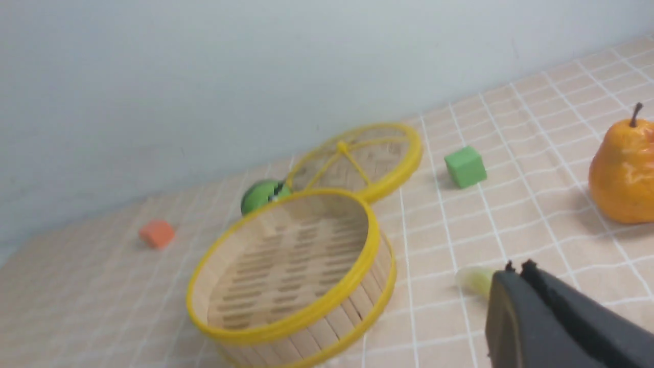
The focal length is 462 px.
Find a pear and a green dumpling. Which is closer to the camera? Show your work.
Pear: pixel (620, 173), depth ≈ 39.0 cm
Green dumpling: pixel (471, 279), depth ≈ 43.0 cm
Comparison: 39.0 < 43.0
Closer: pear
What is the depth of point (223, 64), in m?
0.77
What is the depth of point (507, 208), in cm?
50.3
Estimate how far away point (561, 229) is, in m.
0.45
